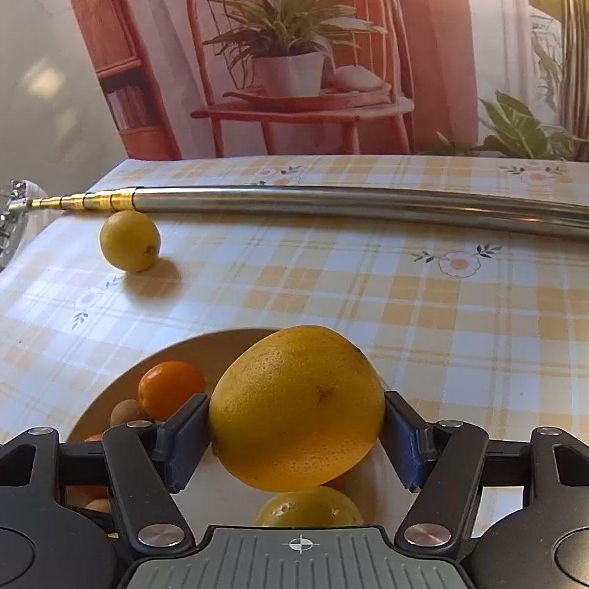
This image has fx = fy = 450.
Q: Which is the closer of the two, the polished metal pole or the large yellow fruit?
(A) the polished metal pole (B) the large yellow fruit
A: B
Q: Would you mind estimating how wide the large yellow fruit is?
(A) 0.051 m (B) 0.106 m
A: A
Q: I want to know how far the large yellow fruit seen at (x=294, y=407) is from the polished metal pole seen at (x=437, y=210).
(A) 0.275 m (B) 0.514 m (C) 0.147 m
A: A
